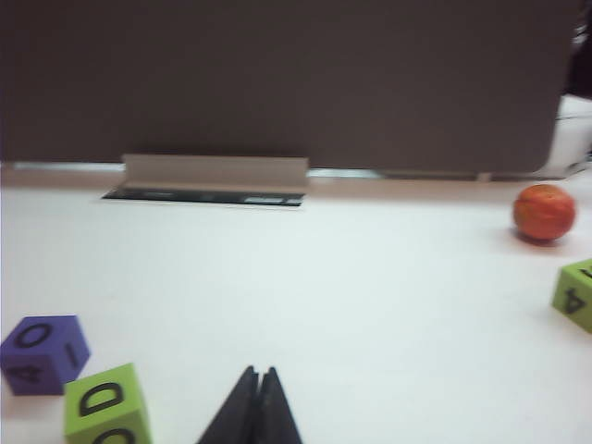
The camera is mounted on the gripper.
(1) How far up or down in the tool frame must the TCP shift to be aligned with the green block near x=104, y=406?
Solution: In gripper coordinates, the vertical correction needed to align with the green block near x=104, y=406 is 19.4 cm down.
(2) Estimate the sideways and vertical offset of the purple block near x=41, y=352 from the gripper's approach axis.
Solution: The alignment correction needed for the purple block near x=41, y=352 in the gripper frame is 21.4 cm to the left and 20.0 cm down.
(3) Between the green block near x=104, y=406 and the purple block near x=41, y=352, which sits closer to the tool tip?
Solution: When the green block near x=104, y=406 and the purple block near x=41, y=352 are compared by distance to the fingertips, the closer is the green block.
